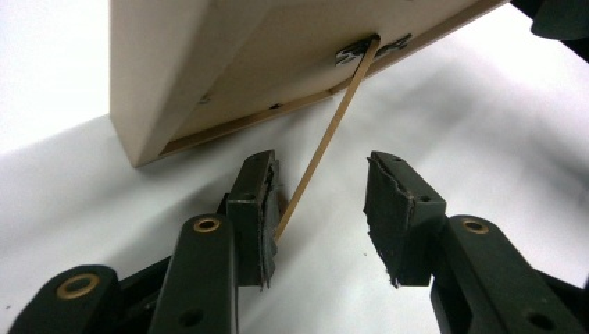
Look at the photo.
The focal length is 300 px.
**Is point (53, 263) out past 40 mm from the camera? (yes/no)**
Yes.

**How far is point (409, 63) from me, looking through this camera? Tell me briefly.**
Looks like 240 mm.

**What's the depth to point (331, 269)? Tell me briefly.**
132 mm, roughly.

**From this vantage point, how far off is point (527, 84)? Tell me briefly.**
The depth is 294 mm.

**Is point (281, 294) less than 91 mm out from the lens? (yes/no)**
No.

**In terms of distance from the camera, does point (34, 131) exceed point (216, 234)? (yes/no)**
Yes.

**How far off is point (331, 269) from point (409, 63)? Tell me briefly.**
They're about 184 mm apart.

